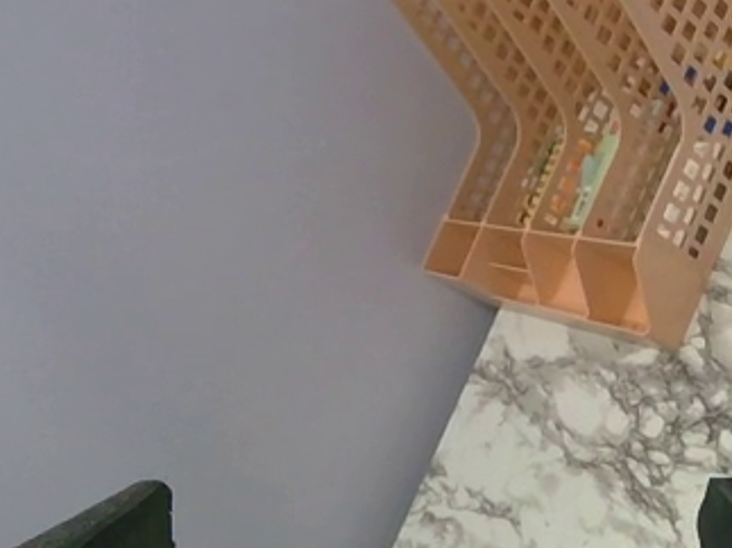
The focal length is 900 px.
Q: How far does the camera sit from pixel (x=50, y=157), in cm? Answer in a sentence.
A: Pixel (x=50, y=157) lies at roughly 84.0 centimeters from the camera.
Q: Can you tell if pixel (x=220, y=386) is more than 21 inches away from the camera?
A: Yes
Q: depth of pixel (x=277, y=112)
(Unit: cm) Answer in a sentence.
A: Pixel (x=277, y=112) sits 91.9 centimeters from the camera.
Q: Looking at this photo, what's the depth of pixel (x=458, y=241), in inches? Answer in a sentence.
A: Along the camera's viewing axis, pixel (x=458, y=241) is 38.5 inches out.
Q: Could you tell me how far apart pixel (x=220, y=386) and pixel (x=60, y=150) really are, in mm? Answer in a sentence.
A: The Euclidean distance from pixel (x=220, y=386) to pixel (x=60, y=150) measures 266 millimeters.
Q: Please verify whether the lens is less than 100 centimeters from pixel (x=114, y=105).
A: Yes
